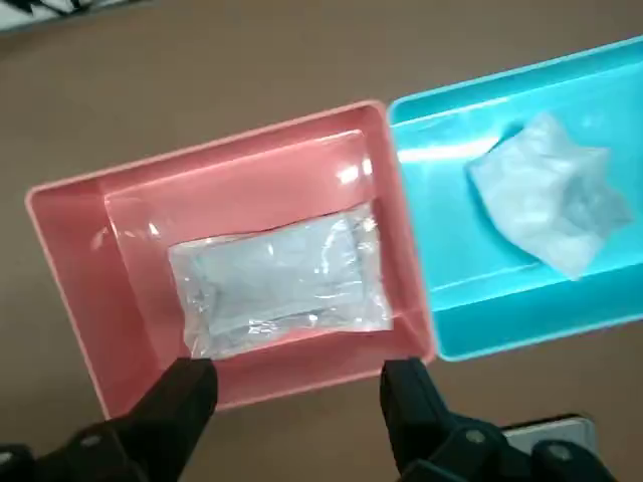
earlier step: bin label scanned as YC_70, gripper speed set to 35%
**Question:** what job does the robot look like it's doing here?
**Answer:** sorting items into trays

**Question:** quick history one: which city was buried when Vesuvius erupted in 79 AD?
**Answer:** Pompeii was buried by the eruption, along with nearby Herculaneum.

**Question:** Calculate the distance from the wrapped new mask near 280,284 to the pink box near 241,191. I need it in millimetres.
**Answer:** 113 millimetres.

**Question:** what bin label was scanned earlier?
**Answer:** YC_70

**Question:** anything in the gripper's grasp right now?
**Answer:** nothing, the jaws are open

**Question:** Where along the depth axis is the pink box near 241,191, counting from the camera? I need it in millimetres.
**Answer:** 433 millimetres.

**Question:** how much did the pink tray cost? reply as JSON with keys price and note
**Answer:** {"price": null, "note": "can't tell from the photo"}

